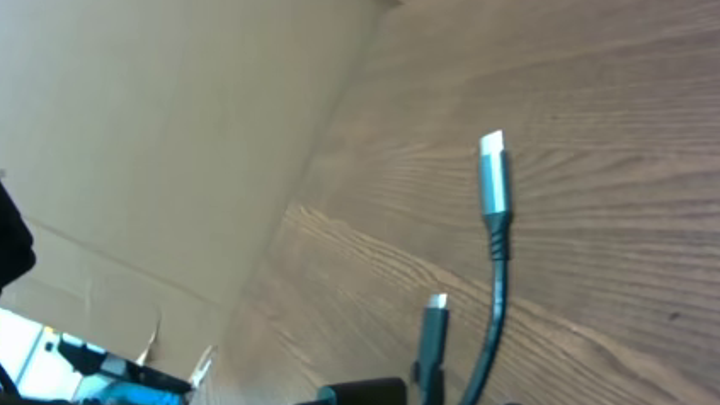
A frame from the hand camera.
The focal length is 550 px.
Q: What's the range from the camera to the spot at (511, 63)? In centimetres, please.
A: 57.7 cm
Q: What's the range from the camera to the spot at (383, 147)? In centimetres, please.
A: 74.3 cm
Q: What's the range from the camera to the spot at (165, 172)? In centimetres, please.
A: 89.4 cm
